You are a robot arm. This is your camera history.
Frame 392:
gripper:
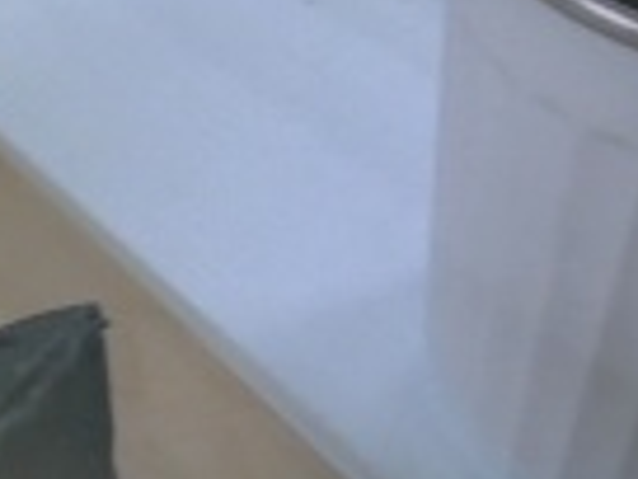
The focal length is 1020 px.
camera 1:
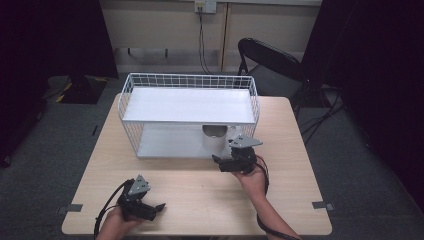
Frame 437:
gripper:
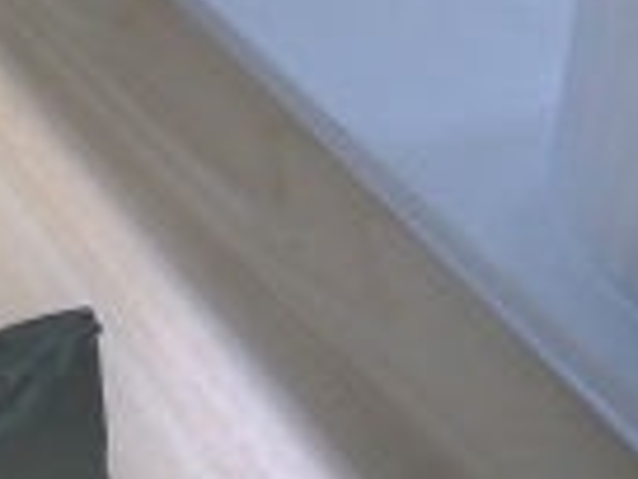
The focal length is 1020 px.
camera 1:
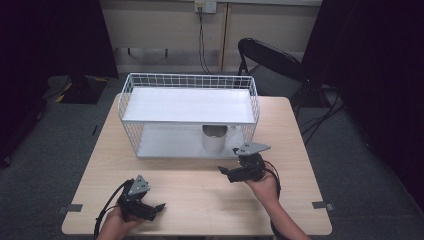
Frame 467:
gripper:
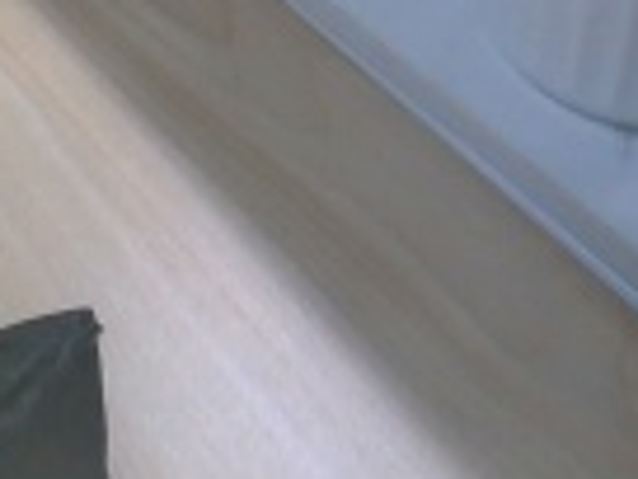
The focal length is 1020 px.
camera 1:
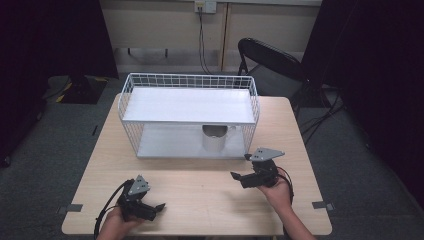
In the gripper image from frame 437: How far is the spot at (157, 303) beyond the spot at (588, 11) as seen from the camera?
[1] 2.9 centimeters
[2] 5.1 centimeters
[2] 5.1 centimeters

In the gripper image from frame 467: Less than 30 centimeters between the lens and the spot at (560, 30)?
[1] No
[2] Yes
[2] Yes

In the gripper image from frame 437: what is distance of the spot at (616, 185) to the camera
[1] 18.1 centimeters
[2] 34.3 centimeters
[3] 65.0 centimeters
[1] 18.1 centimeters

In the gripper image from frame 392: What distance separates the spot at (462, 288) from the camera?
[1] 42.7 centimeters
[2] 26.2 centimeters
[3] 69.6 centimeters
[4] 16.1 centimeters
[4] 16.1 centimeters

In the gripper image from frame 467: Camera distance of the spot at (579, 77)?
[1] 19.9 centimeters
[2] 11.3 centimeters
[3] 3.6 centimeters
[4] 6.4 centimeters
[1] 19.9 centimeters

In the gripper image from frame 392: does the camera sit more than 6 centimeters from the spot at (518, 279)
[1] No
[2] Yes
[2] Yes

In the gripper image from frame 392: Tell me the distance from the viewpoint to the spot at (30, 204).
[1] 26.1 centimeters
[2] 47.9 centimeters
[1] 26.1 centimeters

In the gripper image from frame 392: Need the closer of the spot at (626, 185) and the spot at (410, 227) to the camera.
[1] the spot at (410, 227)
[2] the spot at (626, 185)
[2] the spot at (626, 185)

